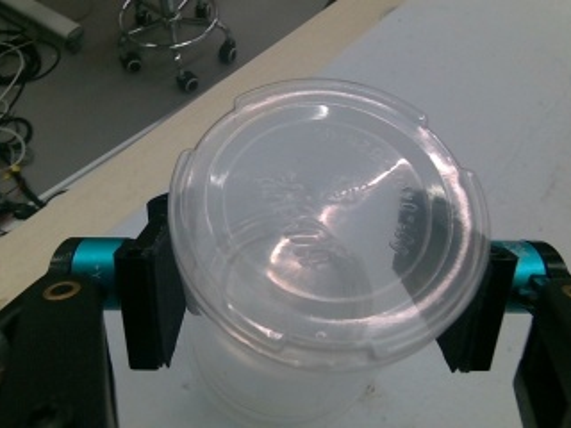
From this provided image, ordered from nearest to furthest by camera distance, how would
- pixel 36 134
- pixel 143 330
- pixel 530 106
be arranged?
pixel 143 330
pixel 530 106
pixel 36 134

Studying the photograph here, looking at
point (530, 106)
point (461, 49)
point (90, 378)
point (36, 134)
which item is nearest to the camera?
point (90, 378)

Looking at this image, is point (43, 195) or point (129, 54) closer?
point (43, 195)

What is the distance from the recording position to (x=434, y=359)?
280 mm

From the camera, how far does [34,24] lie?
1.302 m

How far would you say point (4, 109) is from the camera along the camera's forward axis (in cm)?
115.7

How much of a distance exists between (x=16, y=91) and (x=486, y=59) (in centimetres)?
134.7

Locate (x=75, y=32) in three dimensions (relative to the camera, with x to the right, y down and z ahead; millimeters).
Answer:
(-719, -622, 1278)

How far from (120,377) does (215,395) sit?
0.066m

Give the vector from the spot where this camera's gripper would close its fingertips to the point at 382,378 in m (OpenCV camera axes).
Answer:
(0.064, 0.106, 0.156)

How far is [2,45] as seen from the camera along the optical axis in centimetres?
125.9

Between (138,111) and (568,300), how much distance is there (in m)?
1.287

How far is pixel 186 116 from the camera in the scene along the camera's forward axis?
39.6 centimetres

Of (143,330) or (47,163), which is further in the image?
(47,163)

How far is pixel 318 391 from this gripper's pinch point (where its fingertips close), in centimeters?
18.2

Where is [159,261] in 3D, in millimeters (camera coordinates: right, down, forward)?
(-26, 10, 79)

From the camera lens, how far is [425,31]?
45.1 centimetres

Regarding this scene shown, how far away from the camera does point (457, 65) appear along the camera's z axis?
42.7 centimetres

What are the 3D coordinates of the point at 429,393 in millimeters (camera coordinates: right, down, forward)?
(97, 122, 268)

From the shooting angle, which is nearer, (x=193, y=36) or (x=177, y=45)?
(x=177, y=45)

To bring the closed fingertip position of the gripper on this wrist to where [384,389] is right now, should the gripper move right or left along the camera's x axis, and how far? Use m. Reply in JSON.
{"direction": "right", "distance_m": 0.064}

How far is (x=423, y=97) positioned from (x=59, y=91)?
1.225m

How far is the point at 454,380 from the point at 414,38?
14.10 inches

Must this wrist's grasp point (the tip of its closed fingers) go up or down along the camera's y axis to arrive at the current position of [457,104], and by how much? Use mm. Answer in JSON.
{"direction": "up", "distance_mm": 118}

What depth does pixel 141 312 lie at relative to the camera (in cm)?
7.9

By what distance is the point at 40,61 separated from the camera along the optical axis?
126.4 centimetres

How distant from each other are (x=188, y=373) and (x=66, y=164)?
1.041 meters
